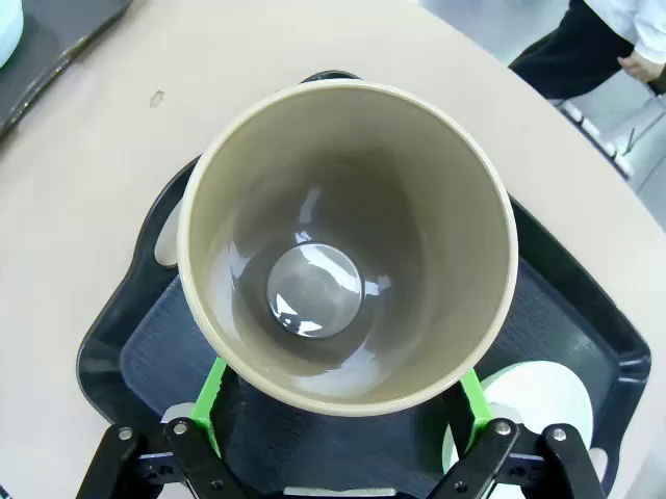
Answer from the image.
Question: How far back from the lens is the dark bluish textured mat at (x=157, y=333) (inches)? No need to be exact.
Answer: It's about 9 in away.

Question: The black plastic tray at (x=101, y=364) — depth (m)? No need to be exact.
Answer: 0.21 m or so.

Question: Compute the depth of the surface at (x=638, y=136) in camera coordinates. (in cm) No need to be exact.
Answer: Approximately 137 cm.

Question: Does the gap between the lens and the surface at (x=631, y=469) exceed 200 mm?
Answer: Yep.

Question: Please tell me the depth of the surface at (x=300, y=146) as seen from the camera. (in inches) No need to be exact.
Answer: About 4 in from the camera.

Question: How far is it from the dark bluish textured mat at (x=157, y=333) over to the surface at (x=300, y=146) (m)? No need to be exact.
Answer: ~0.18 m

